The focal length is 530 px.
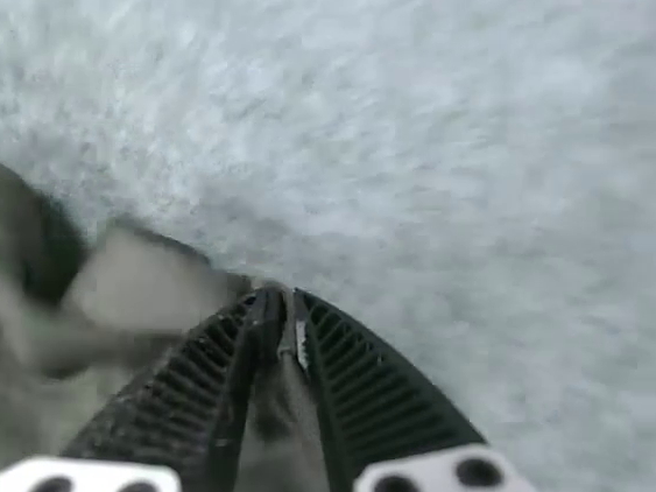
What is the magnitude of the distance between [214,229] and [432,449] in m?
0.087

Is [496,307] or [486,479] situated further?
[496,307]

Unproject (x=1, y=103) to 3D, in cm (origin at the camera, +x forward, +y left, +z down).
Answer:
(14.0, 8.8, -3.8)

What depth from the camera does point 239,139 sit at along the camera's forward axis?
14.2 centimetres

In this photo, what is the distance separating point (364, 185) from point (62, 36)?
8.9 cm

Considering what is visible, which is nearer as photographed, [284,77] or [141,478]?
[141,478]

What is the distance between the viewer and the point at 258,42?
0.446ft

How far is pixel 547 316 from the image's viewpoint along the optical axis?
0.152 metres

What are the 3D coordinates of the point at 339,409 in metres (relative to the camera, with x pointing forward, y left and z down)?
(0.094, -0.002, 0.029)

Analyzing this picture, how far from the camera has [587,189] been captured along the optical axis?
0.474 feet

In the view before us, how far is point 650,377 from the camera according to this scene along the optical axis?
0.156 meters

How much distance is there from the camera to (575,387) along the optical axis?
0.157m

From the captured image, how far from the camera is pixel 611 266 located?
5.87 inches

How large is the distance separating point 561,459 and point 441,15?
0.132 m

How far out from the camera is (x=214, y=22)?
0.443ft

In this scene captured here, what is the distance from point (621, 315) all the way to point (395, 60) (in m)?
0.095

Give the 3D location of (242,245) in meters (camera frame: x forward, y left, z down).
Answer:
(0.149, 0.024, 0.000)

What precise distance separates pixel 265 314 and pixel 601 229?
94 millimetres

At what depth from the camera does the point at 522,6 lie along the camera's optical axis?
0.440 ft

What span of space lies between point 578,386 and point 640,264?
1.53 inches

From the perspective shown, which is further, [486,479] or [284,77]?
[284,77]
